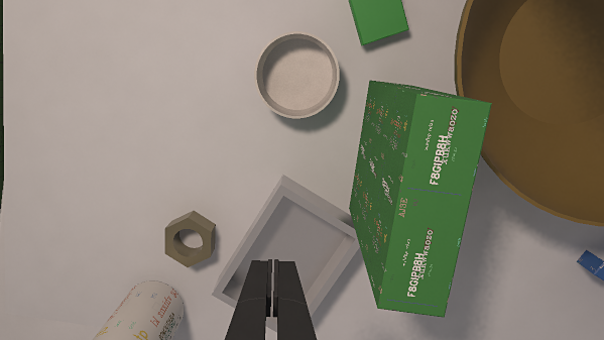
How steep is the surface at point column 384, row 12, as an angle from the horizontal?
0 degrees
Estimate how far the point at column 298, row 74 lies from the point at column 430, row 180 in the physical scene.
19 cm
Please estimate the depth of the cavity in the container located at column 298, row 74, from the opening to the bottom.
3 cm
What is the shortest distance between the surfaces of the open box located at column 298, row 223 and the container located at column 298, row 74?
5 cm
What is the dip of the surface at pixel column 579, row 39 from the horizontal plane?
0 degrees
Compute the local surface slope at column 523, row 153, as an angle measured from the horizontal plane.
51 degrees
